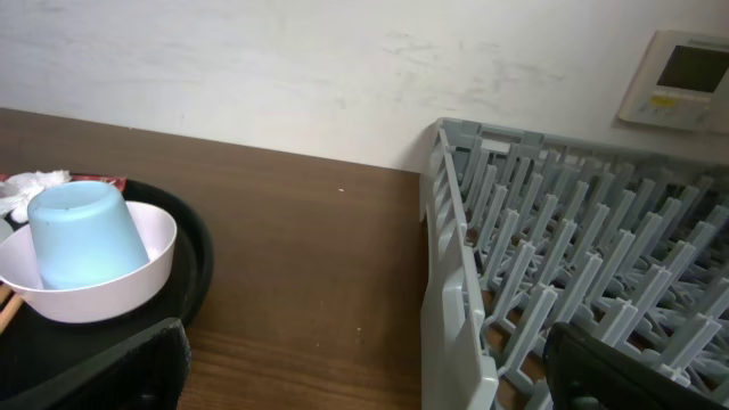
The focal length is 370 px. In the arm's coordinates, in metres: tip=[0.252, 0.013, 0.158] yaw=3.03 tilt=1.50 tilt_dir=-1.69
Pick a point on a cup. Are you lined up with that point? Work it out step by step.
Cup: pixel (87, 240)
Where the gripper would land if lowered straight down: below the picture
Gap right in the picture ≈ -0.189 m
Gap up in the picture ≈ 0.150 m
Picture right, in the arm's axes = (cos(yaw), sin(yaw)) = (cos(3.03), sin(3.03)) = (-0.994, 0.111)
Picture up, in the arm's axes = (-sin(yaw), cos(yaw)) = (-0.111, -0.994)
Move = gap right * picture right + gap up * picture up = -0.189 * (-0.994, 0.111) + 0.150 * (-0.111, -0.994) = (0.171, -0.170) m
New position = tip + move = (0.252, 0.013) + (0.171, -0.170) = (0.423, -0.157) m
Length of the move = sqrt(0.171^2 + (-0.170)^2) = 0.241 m
Lined up (within 0.02 m)? 0.241 >= 0.02, so no
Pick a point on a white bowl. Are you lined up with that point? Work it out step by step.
White bowl: pixel (92, 303)
Where the gripper would land if lowered straight down: below the picture
Gap right in the picture ≈ -0.184 m
Gap up in the picture ≈ 0.133 m
Picture right, in the arm's axes = (cos(yaw), sin(yaw)) = (cos(3.03), sin(3.03)) = (-0.994, 0.111)
Picture up, in the arm's axes = (-sin(yaw), cos(yaw)) = (-0.111, -0.994)
Move = gap right * picture right + gap up * picture up = -0.184 * (-0.994, 0.111) + 0.133 * (-0.111, -0.994) = (0.168, -0.153) m
New position = tip + move = (0.252, 0.013) + (0.168, -0.153) = (0.420, -0.140) m
Length of the move = sqrt(0.168^2 + (-0.153)^2) = 0.227 m
Lined up (within 0.02 m)? 0.227 >= 0.02, so no
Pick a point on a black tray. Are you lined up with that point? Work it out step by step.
Black tray: pixel (47, 346)
Where the gripper would land if lowered straight down: below the picture
Gap right in the picture ≈ -0.210 m
Gap up in the picture ≈ 0.113 m
Picture right, in the arm's axes = (cos(yaw), sin(yaw)) = (cos(3.03), sin(3.03)) = (-0.994, 0.111)
Picture up, in the arm's axes = (-sin(yaw), cos(yaw)) = (-0.111, -0.994)
Move = gap right * picture right + gap up * picture up = -0.210 * (-0.994, 0.111) + 0.113 * (-0.111, -0.994) = (0.196, -0.136) m
New position = tip + move = (0.252, 0.013) + (0.196, -0.136) = (0.448, -0.123) m
Length of the move = sqrt(0.196^2 + (-0.136)^2) = 0.239 m
Lined up (within 0.02 m)? 0.239 >= 0.02, so no
